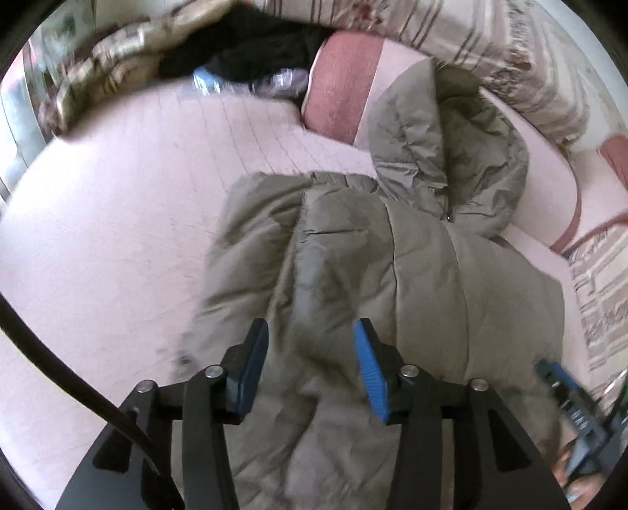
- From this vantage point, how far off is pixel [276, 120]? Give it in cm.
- Close to 35.4 cm.
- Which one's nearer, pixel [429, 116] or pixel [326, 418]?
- It looks like pixel [326, 418] is nearer.
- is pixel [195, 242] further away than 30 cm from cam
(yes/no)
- No
